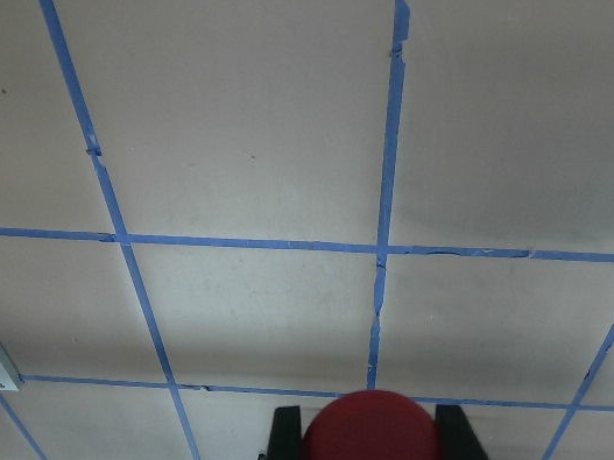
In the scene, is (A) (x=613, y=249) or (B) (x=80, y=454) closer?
(A) (x=613, y=249)

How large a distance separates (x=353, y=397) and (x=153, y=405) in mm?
613

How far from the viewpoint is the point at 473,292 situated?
51.3 centimetres

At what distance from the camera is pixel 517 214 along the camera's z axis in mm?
450

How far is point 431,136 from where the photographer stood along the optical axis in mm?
411

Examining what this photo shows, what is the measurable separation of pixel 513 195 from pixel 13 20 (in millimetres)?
394

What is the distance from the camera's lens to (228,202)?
47.0 centimetres

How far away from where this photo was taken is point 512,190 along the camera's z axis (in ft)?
1.43

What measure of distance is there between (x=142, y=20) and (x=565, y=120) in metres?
0.31

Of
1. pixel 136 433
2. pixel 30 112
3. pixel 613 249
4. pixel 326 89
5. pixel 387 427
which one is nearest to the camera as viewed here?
pixel 387 427

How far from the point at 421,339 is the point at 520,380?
13.3 centimetres

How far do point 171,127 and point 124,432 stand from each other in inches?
19.69

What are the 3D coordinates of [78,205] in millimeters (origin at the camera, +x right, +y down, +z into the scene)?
(-202, -22, 487)

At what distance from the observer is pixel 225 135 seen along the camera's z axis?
0.43 metres

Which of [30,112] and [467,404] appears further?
[467,404]

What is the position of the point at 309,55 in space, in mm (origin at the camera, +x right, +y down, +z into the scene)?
(2, -122, 380)

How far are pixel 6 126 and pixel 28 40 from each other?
3.25 inches

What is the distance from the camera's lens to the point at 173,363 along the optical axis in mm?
630

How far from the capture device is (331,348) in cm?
58.8

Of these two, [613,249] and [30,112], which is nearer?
[30,112]

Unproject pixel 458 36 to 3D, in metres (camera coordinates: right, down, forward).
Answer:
(0.101, -0.129, 0.362)

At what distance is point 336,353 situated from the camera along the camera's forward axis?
1.946 ft

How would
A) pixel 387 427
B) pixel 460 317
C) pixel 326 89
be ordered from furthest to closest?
1. pixel 460 317
2. pixel 326 89
3. pixel 387 427
